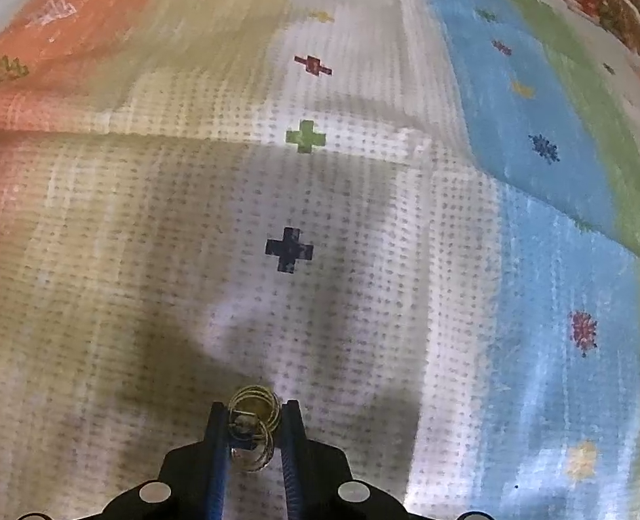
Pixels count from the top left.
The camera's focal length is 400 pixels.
Now determine: pixel (303, 325) or pixel (92, 48), which is farther from the camera?
1) pixel (303, 325)
2) pixel (92, 48)
Answer: 2) pixel (92, 48)
Now determine: pixel (551, 519) or pixel (113, 122), which is farther from the camera?
1) pixel (551, 519)
2) pixel (113, 122)
Answer: 2) pixel (113, 122)
Now determine: pixel (484, 256) or pixel (358, 360), which is farther from the camera?
1) pixel (484, 256)
2) pixel (358, 360)
Answer: 1) pixel (484, 256)
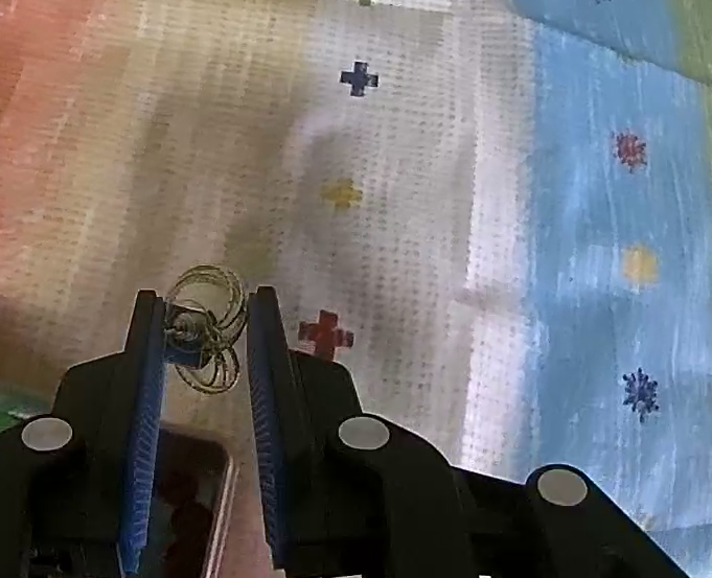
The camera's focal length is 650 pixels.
Now determine: pixel (461, 347) or pixel (337, 495), which is farther from the camera?
1) pixel (461, 347)
2) pixel (337, 495)
Answer: 1) pixel (461, 347)
Now determine: pixel (468, 491) or pixel (597, 162), which is farther from the camera?
1) pixel (468, 491)
2) pixel (597, 162)
Answer: 2) pixel (597, 162)
